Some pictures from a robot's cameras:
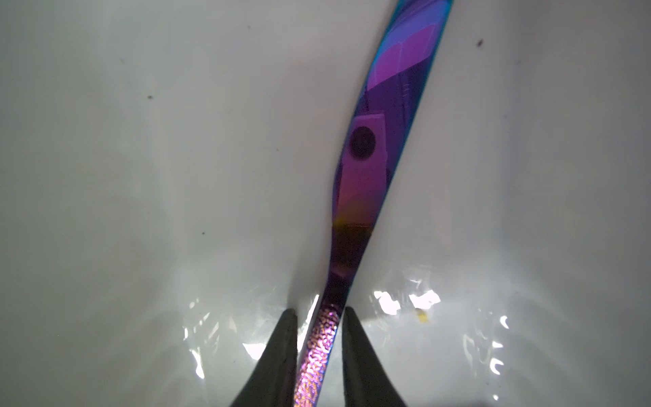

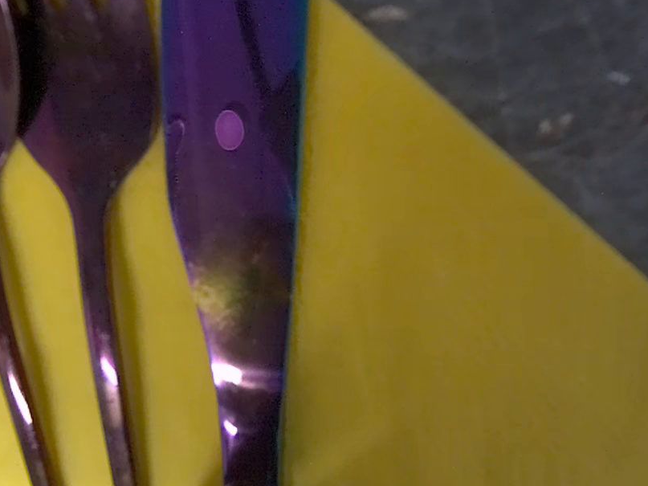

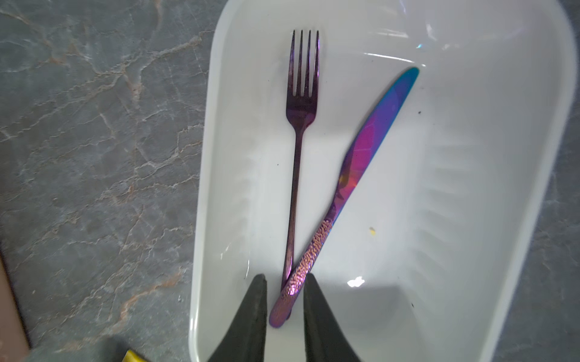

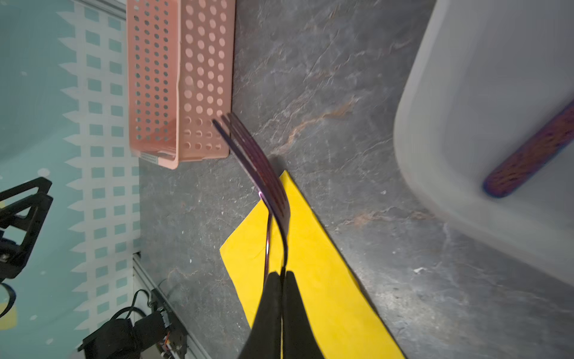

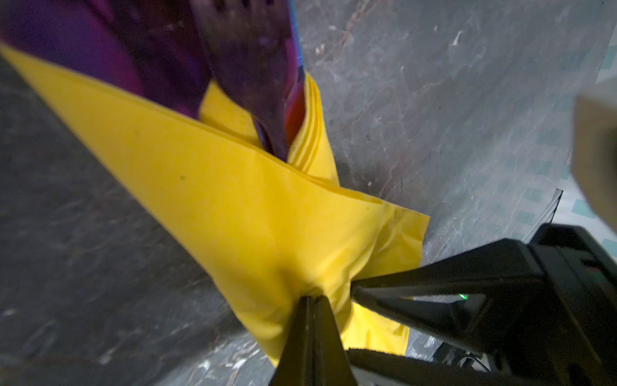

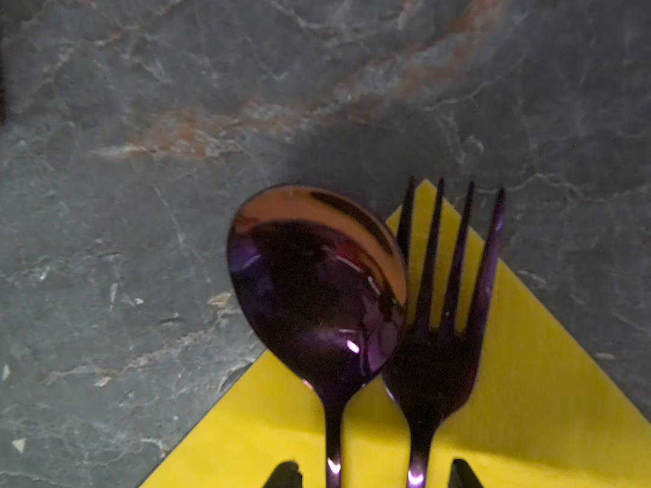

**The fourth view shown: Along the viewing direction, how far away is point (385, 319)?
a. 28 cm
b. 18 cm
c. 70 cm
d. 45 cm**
b.

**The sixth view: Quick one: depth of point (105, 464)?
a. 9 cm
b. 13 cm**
b.

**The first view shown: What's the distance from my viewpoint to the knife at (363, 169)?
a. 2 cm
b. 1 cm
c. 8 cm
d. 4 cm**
c.

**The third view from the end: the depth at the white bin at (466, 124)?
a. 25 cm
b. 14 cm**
b.

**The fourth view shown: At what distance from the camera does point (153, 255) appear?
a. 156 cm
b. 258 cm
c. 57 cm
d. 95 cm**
c.

